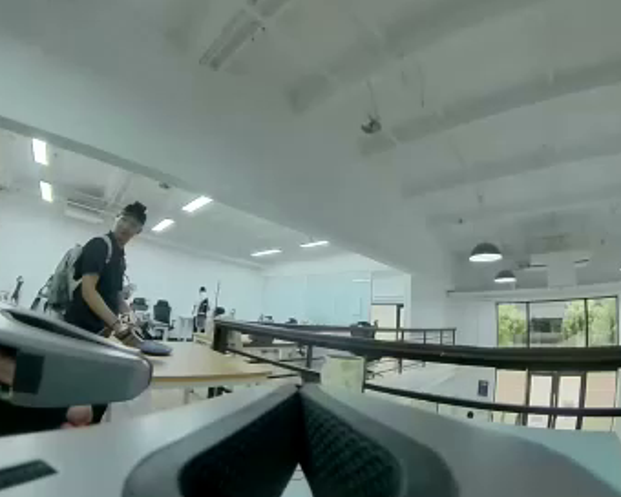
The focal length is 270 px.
**Question:** distance from camera to point (165, 68), in meters? Reply in plain English.
**Answer:** Around 2.09 metres.

**Question:** Estimate depth: point (134, 70). (Unit: meters) Reply in plain English.
**Answer:** Approximately 1.89 metres.

**Question:** More than 2 metres between the camera and point (347, 141)?
**Answer:** yes

**Question:** In this picture, how far from the camera is point (362, 15), in meters? Reply in plain English.
**Answer:** The camera is 2.01 metres from point (362, 15).

**Question:** What's the camera's distance to point (322, 346), in meters? Reply in plain English.
**Answer:** 1.51 metres or so.

